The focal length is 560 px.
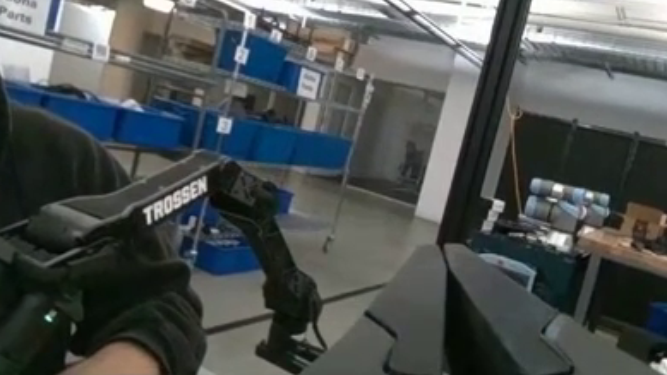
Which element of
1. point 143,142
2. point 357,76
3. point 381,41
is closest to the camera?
point 143,142

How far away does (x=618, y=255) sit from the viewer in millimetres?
2391

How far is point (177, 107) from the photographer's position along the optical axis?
329.0 centimetres

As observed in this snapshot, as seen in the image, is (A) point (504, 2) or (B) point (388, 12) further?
(B) point (388, 12)

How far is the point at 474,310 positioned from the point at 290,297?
83.2 cm

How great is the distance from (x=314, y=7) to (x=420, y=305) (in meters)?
5.069

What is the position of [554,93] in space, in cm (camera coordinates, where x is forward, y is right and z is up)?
(498.3, 206.1, 87.8)

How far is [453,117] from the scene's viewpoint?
5.152 metres

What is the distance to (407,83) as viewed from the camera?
5.198 m

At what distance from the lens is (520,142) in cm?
453.7

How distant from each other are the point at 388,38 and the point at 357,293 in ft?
8.302

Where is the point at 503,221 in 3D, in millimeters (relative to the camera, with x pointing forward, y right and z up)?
(2780, 869, -175)

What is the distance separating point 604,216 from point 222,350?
2.135m

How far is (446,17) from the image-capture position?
16.430 feet

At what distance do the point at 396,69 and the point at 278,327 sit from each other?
177.87 inches

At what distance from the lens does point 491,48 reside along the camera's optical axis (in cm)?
73.9

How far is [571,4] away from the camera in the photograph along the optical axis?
14.219 ft

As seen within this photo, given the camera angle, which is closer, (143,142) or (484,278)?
(484,278)

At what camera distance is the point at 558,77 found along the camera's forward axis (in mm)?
4991

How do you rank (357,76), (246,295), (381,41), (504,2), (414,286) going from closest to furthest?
(414,286)
(504,2)
(246,295)
(357,76)
(381,41)

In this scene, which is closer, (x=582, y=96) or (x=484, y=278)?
(x=484, y=278)

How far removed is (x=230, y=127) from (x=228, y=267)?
905 millimetres

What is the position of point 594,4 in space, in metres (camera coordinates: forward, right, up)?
(4.256, 2.102, 1.480)
